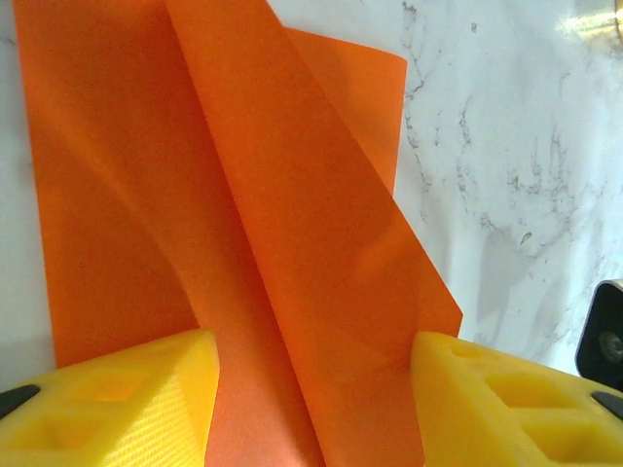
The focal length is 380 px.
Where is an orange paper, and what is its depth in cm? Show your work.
Location: (215, 145)
Endpoints: (44, 252), (398, 211)
Apparent size = sqrt((398 - 44)**2 + (252 - 211)**2) = 356 px
Physical size ~ 7.4 cm
Distance = focal length * physical size / apparent size = 380 * 7.4 / 356 = 7.9 cm
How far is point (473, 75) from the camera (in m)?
0.14
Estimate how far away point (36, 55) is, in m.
0.06
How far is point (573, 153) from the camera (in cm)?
24.2
